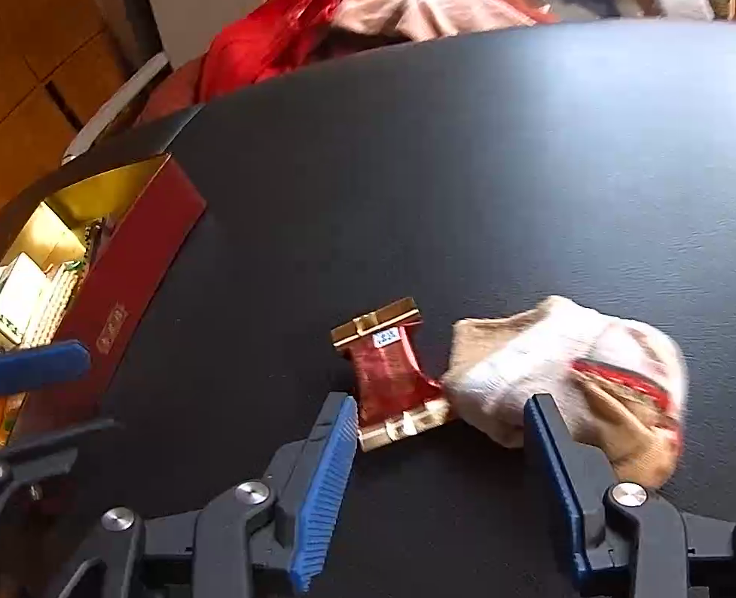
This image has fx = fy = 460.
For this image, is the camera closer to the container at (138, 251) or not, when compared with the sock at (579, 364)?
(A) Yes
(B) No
B
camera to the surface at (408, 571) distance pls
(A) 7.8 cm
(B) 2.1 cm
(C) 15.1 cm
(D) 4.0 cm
C
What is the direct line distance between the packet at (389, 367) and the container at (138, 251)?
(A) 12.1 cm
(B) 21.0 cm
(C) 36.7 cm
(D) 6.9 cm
B
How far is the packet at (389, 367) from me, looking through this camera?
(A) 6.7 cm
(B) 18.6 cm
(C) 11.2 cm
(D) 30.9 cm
B
